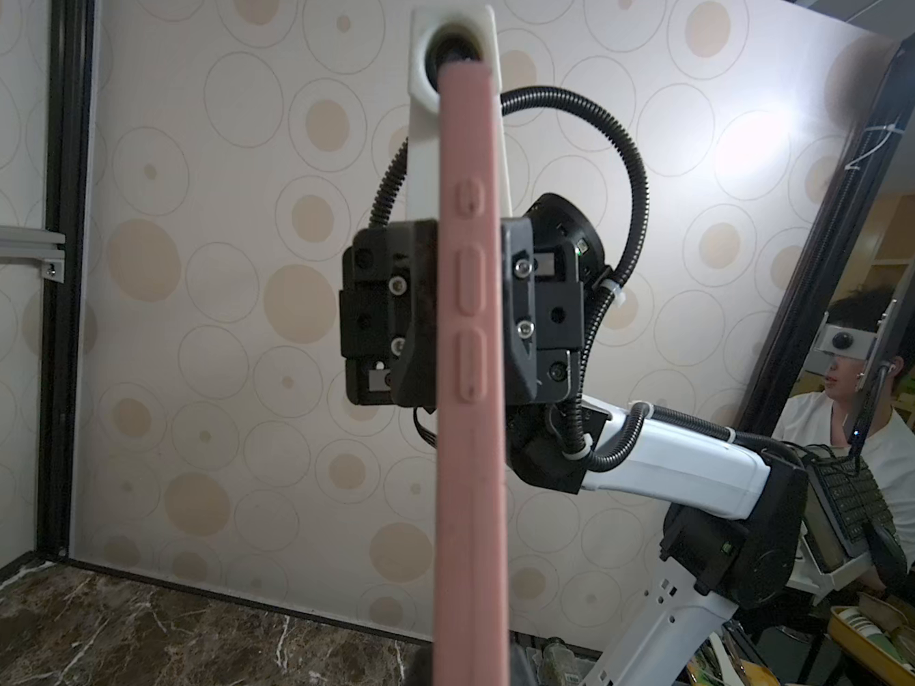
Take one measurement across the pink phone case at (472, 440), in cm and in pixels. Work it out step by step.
Real span ≈ 1.0 cm
Opposite edges: (438, 440), (504, 440)
Span in pixels = 504 − 438 = 66 px
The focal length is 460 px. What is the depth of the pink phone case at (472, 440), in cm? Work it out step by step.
Distance = focal length × real span / span in pixels = 460 × 1.0 / 66 = 7.0 cm
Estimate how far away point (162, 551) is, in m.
0.761
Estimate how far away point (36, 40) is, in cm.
55.0
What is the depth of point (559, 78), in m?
0.600
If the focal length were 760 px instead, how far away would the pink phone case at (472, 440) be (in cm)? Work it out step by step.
Distance = focal length × real span / span in pixels = 760 × 1.0 / 66 = 11.5 cm
